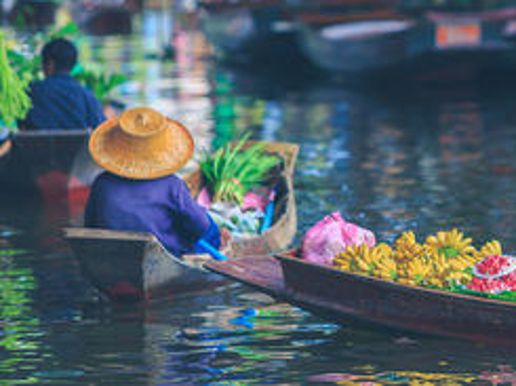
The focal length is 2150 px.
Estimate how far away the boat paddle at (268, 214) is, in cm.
1516.8
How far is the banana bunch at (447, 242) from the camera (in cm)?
1196.9
